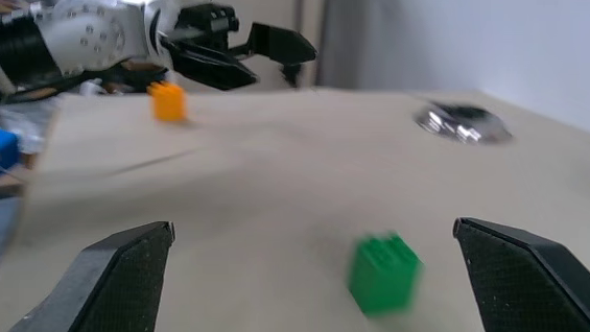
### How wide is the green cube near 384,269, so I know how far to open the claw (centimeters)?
4 centimeters

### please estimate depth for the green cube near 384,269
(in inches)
10 inches

